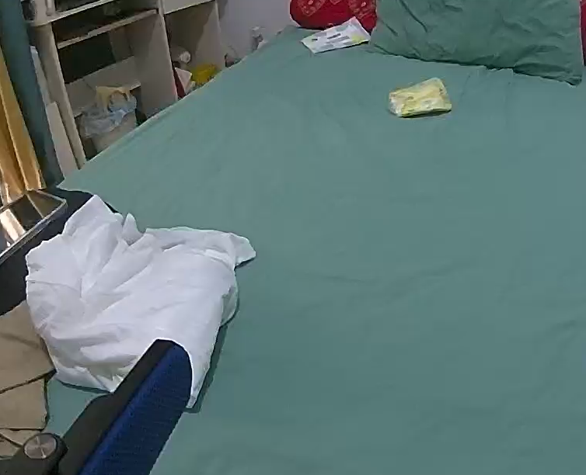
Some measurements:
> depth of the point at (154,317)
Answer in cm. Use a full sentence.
The camera sees the point at (154,317) at a depth of 44 centimeters.
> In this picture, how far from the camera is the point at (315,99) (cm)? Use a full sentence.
The range from the camera to the point at (315,99) is 98 centimeters.
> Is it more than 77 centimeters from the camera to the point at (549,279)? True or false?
False.
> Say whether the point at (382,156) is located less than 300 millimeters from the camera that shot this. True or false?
False.
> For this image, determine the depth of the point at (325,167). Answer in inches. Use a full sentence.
From where the picture was taken, the point at (325,167) is about 29 inches away.
